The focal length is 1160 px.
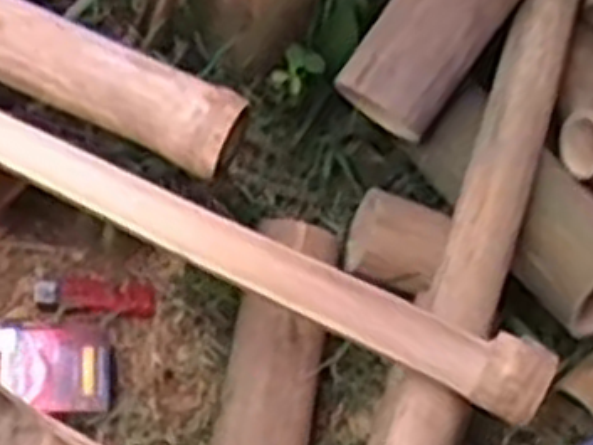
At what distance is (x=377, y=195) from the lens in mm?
861

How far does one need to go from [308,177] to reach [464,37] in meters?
0.170

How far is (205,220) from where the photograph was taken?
71.2 cm

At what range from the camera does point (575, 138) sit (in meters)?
0.818

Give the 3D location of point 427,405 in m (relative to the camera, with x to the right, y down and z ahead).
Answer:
(0.076, 0.106, 0.667)

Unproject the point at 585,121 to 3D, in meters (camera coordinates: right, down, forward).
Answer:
(0.201, -0.070, 0.811)

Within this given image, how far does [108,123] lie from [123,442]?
22.3 cm

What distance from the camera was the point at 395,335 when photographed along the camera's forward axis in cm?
67.7

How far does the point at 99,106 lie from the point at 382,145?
0.280 metres

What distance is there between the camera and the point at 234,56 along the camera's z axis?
33.34 inches

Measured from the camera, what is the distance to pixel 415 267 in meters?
0.836

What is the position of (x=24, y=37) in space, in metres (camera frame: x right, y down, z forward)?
(-0.170, -0.115, 0.732)

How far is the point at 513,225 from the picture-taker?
745 mm

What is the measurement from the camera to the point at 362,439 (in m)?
0.842

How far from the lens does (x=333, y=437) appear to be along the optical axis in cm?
83.7
